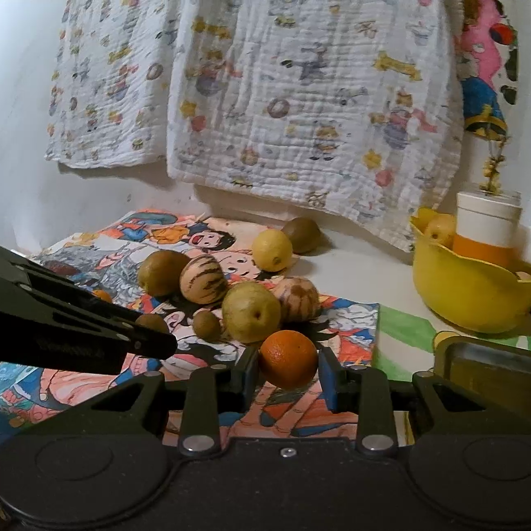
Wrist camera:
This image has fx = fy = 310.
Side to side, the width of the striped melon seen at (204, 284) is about fifty millimetres.
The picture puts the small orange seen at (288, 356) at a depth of one hundred thirty-nine millimetres.
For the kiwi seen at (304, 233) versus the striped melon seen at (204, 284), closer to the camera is the striped melon.
